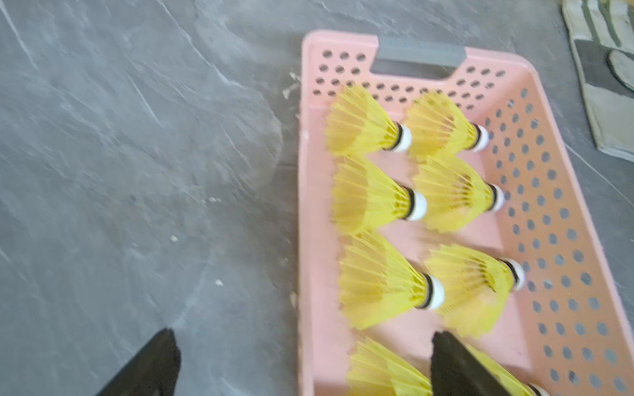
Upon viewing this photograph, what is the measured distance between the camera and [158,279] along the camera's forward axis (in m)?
0.26

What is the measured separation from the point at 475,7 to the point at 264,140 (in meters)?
0.35

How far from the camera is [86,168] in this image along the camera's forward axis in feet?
0.88

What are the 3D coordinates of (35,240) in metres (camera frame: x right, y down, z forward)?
(-0.216, 0.030, 0.247)

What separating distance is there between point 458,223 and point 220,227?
0.20 m

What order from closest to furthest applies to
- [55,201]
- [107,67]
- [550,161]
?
[55,201]
[550,161]
[107,67]

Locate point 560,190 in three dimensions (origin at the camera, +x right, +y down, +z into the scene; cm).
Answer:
(18.8, -0.7, 27.1)

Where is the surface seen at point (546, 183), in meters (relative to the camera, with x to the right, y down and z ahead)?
(0.185, -0.013, 0.282)

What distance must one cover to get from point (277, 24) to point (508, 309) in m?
0.35

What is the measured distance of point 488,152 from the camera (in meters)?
0.34

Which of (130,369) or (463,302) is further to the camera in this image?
(463,302)

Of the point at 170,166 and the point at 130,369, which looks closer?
the point at 130,369

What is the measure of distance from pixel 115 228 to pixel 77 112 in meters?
0.11

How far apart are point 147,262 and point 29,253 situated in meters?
0.09

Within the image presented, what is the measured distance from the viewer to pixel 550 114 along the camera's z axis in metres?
0.28

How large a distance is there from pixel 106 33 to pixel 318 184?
25.9 cm

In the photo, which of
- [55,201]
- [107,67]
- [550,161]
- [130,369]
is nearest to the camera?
[130,369]

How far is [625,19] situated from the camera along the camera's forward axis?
18.77 inches

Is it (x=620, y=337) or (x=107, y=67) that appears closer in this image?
(x=620, y=337)

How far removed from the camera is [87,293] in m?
0.24

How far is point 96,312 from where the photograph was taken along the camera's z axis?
0.795ft

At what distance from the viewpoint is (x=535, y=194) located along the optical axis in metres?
0.29

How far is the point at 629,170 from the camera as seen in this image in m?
0.39
